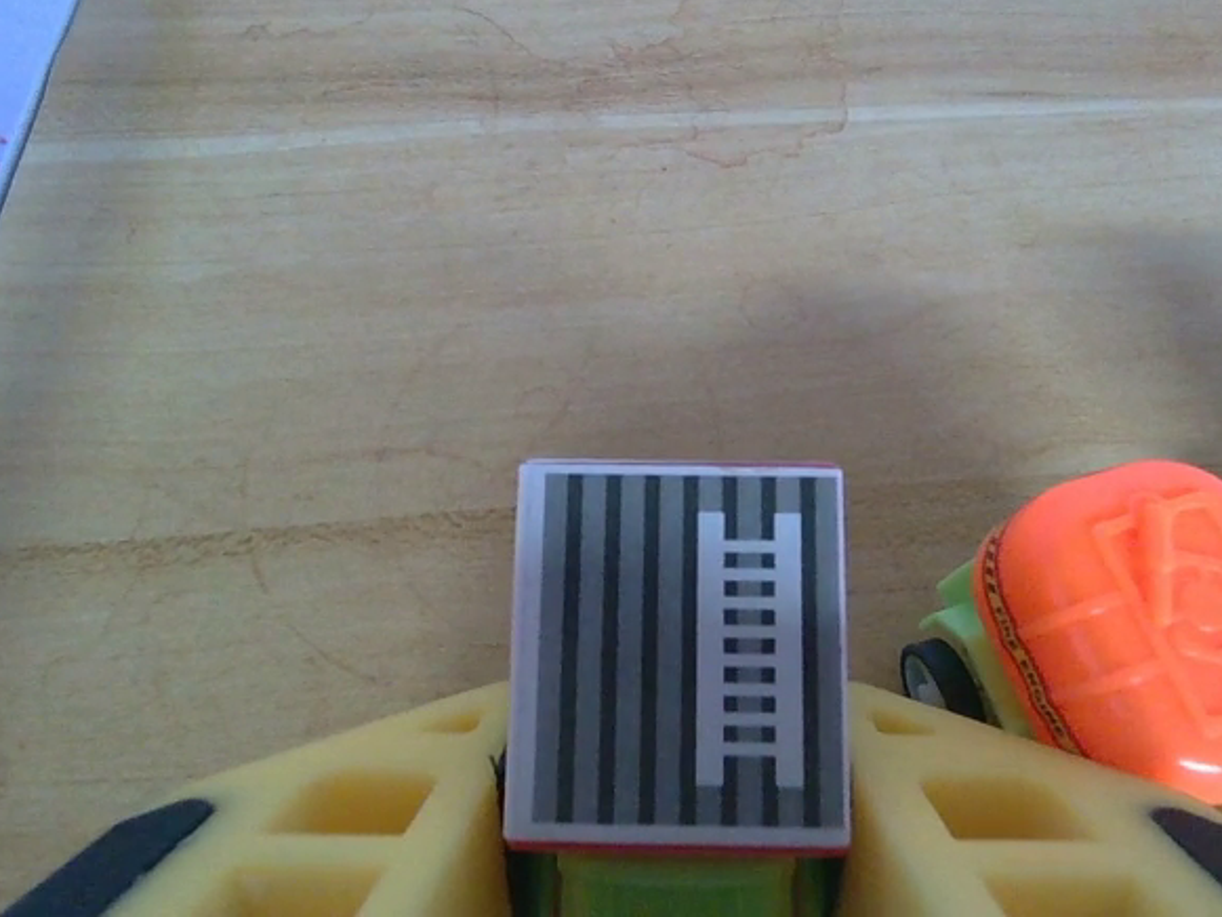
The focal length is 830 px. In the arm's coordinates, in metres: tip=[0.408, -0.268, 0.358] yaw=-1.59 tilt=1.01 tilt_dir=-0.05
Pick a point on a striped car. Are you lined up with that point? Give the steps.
Striped car: at (678, 644)
Going straight down, the gripper lands at: (676, 669)
Offset right in the image: about -0.001 m
Offset up in the image: about -0.004 m
Image right, in the arm's axes = (cos(yaw), sin(yaw)) = (cos(-1.59), sin(-1.59)) = (-0.019, -1.000)
Image up, in the arm's axes = (-sin(yaw), cos(yaw)) = (1.000, -0.019)
Move = offset right * image right + offset up * image up = -0.001 * (-0.019, -1.000) + (-0.004) * (1.000, -0.019) = (-0.004, 0.001) m
Target = tip + move = (0.408, -0.268) + (-0.004, 0.001) = (0.404, -0.267) m
Distance to move = sqrt((-0.004)^2 + 0.001^2) = 0.004 m
Lined up (within 0.02 m)? 0.004 < 0.02, so yes
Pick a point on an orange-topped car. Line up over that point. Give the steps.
Orange-topped car: at (1141, 623)
Going straight down, the gripper lands at: (676, 669)
Offset right in the image: about 0.039 m
Offset up in the image: about -0.001 m
Image right, in the arm's axes = (cos(yaw), sin(yaw)) = (cos(-1.59), sin(-1.59)) = (-0.019, -1.000)
Image up, in the arm's axes = (-sin(yaw), cos(yaw)) = (1.000, -0.019)
Move = offset right * image right + offset up * image up = 0.039 * (-0.019, -1.000) + (-0.001) * (1.000, -0.019) = (-0.002, -0.039) m
Target = tip + move = (0.408, -0.268) + (-0.002, -0.039) = (0.406, -0.307) m
Distance to move = sqrt((-0.002)^2 + (-0.039)^2) = 0.039 m
Lined up to begin with (within 0.02 m)? 0.039 >= 0.02, so no
